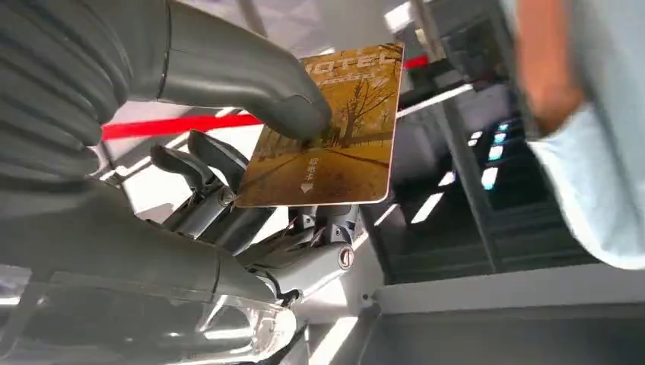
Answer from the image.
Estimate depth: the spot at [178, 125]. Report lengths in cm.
98.6 centimeters.
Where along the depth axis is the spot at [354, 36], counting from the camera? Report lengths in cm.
108.4 centimeters.
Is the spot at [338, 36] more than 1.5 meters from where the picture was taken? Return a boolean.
False
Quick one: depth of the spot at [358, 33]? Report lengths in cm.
107.9 centimeters.
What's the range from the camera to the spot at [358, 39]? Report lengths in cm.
108.2 centimeters.
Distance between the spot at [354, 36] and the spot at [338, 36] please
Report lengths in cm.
5.8 centimeters.
